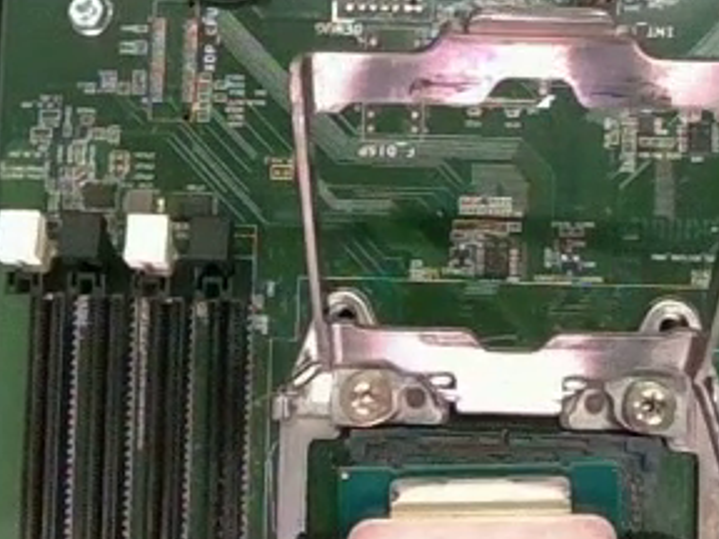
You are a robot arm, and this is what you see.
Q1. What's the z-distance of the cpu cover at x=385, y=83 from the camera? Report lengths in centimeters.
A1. 16.4cm

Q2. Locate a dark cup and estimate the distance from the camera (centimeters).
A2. I'd need a view that shows the dark cup, and this one doesn't.

